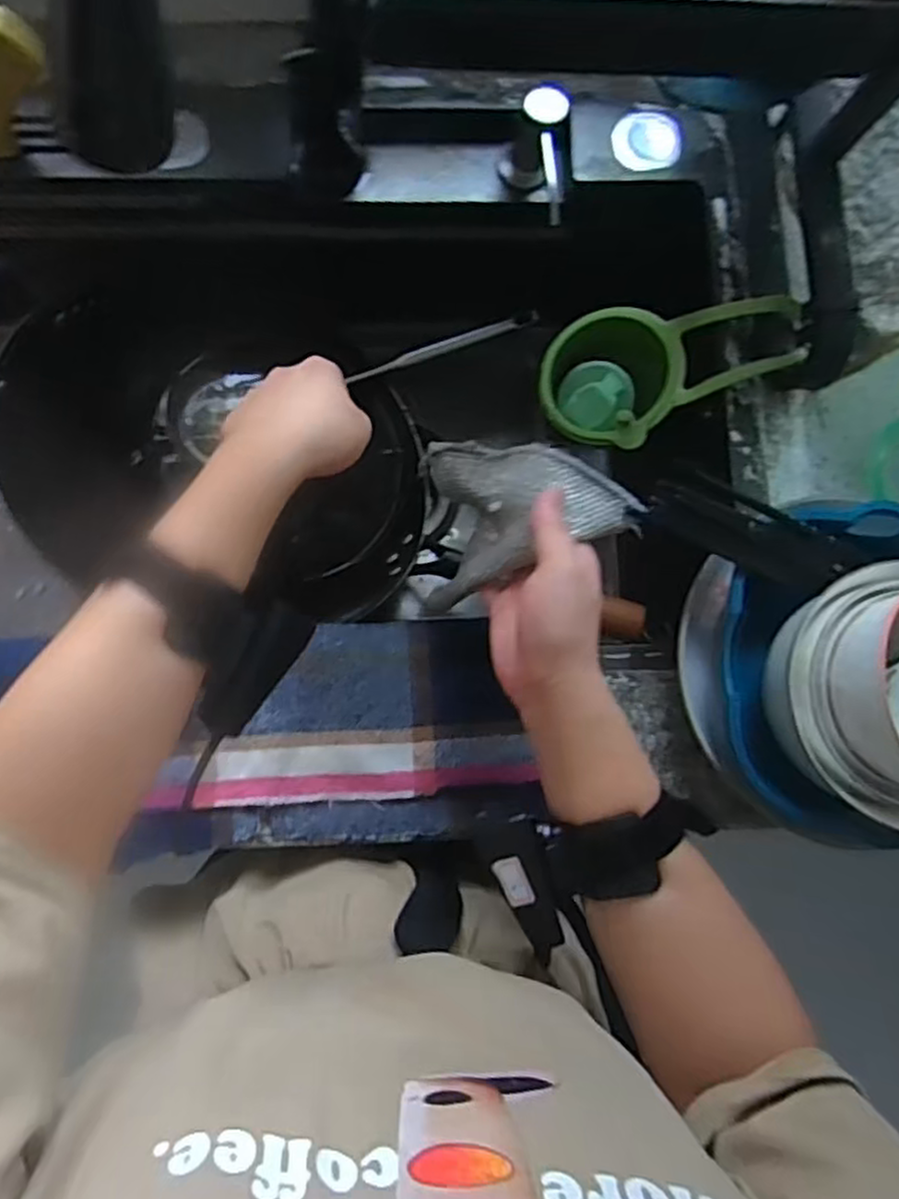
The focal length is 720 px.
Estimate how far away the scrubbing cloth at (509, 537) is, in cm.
43.8
